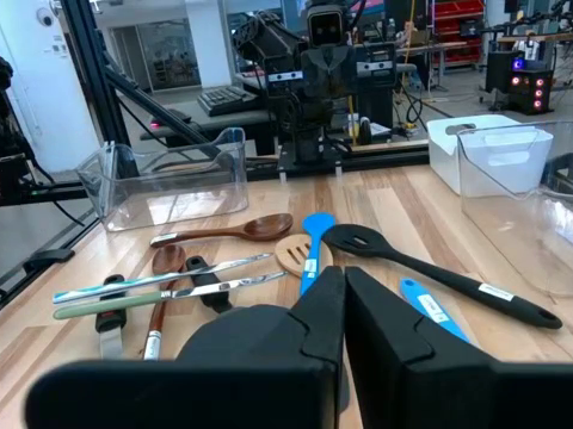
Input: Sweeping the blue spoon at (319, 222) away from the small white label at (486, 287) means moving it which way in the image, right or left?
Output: Left.
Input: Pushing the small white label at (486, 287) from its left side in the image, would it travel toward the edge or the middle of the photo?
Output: The edge.
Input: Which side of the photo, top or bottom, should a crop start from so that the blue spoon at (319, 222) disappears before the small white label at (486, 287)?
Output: Top.
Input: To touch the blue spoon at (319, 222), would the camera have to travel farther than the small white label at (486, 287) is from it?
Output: Yes.
